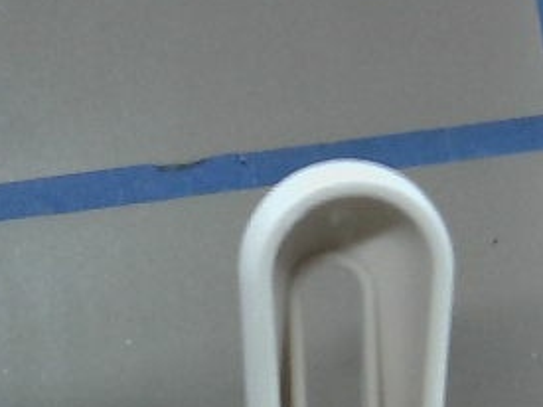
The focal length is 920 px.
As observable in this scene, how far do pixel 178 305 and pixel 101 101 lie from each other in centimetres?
5.9

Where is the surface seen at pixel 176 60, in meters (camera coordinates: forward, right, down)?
(0.256, -0.026, -0.039)

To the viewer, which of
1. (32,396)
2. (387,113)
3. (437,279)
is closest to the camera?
(437,279)

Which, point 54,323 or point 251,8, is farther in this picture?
point 251,8

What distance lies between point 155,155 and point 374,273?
110 millimetres

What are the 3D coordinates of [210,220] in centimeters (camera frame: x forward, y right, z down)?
(24.8, -1.6, 0.5)

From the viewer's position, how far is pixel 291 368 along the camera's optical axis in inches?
6.06

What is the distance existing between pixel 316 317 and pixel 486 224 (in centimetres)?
5.3

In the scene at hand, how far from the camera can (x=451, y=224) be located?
25.2 cm

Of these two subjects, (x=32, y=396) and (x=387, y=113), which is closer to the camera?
(x=32, y=396)

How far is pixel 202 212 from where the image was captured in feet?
0.813

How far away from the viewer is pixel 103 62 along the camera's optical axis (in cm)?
25.4

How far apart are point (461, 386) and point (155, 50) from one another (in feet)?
0.402

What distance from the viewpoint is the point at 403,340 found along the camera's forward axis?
151 millimetres

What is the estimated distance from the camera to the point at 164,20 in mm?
258

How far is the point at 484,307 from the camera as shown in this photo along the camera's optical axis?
0.248m

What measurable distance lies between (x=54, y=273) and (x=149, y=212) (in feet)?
0.097

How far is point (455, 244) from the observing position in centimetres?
25.1

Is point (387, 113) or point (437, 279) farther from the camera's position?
point (387, 113)

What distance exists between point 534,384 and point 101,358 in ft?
0.378

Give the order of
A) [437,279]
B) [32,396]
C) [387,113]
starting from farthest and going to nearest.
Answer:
[387,113], [32,396], [437,279]

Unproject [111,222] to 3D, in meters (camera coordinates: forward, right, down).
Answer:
(0.246, -0.042, 0.005)

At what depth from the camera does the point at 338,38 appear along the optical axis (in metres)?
0.260
